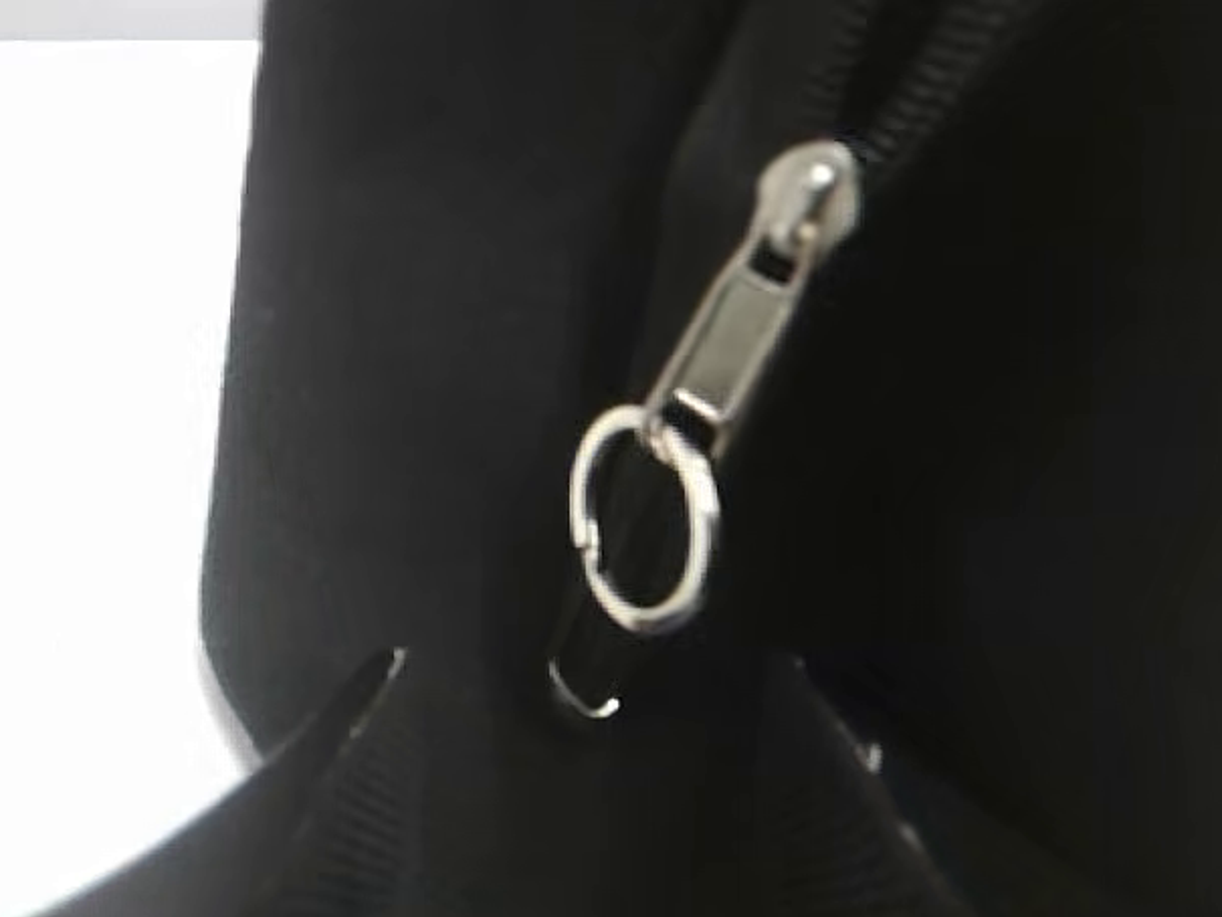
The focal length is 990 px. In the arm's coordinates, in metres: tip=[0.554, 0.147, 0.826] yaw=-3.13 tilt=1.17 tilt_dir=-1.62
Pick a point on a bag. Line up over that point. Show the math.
Bag: pixel (895, 726)
Going straight down, the gripper lands at: (599, 725)
Offset right in the picture: about 0.027 m
Offset up in the picture: about -0.011 m
Picture right, in the arm's axes = (cos(yaw), sin(yaw)) = (cos(-3.13), sin(-3.13)) = (-1.000, -0.012)
Picture up, in the arm's axes = (-sin(yaw), cos(yaw)) = (0.012, -1.000)
Move = offset right * picture right + offset up * picture up = 0.027 * (-1.000, -0.012) + (-0.011) * (0.012, -1.000) = (-0.027, 0.011) m
Target = tip + move = (0.554, 0.147) + (-0.027, 0.011) = (0.527, 0.158) m
Distance to move = sqrt((-0.027)^2 + 0.011^2) = 0.029 m
Lined up before moving (within 0.02 m)? 0.029 >= 0.02, so no
